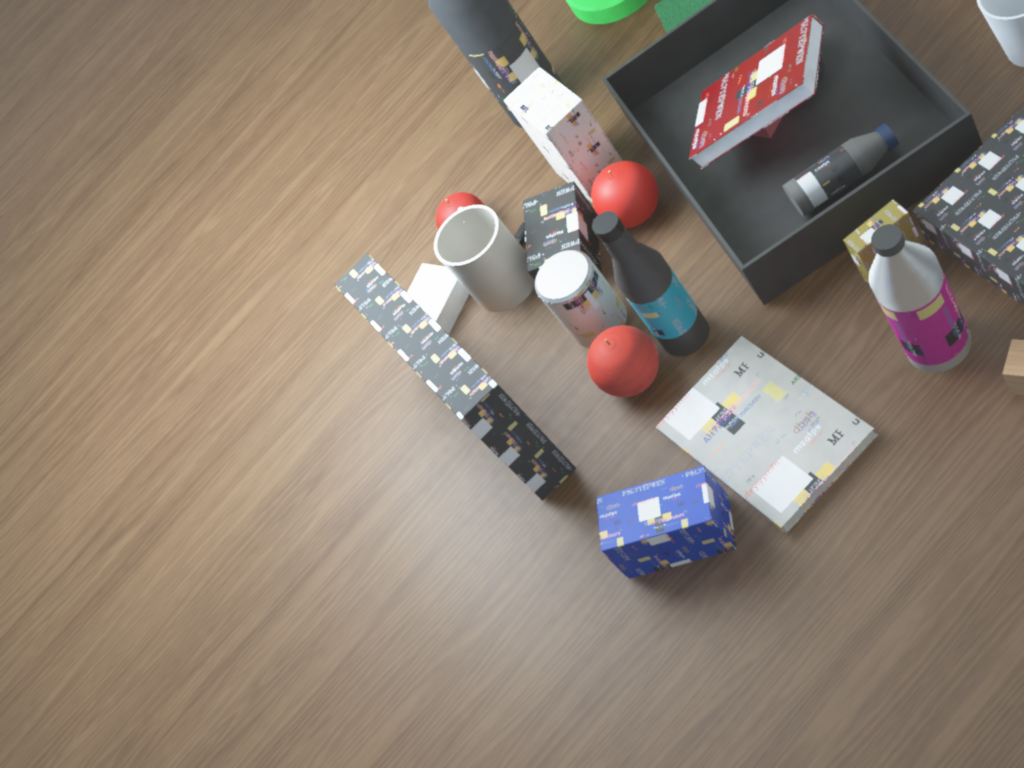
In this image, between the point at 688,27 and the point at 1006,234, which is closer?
the point at 1006,234

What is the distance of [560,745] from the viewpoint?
1612 mm

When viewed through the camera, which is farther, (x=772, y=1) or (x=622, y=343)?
(x=772, y=1)

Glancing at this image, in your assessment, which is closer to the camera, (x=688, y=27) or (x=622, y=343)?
(x=622, y=343)

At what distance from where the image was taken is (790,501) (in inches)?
63.49

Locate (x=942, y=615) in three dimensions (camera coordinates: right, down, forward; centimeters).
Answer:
(41.7, 22.4, 149.0)

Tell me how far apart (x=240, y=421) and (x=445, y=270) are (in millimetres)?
356

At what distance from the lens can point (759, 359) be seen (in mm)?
1722

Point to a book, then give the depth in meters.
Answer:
(758, 91), 1.807 meters

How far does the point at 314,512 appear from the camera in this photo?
1.940 meters

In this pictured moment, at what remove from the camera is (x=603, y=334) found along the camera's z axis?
1.771m

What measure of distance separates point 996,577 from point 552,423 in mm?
564

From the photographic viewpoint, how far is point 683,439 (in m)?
1.715

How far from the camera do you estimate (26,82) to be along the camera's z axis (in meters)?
2.804

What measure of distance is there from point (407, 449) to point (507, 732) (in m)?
0.418

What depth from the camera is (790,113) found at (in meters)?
1.902

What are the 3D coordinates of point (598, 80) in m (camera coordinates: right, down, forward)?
(0.118, -0.414, 2.098)

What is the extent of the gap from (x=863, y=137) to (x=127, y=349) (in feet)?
3.678
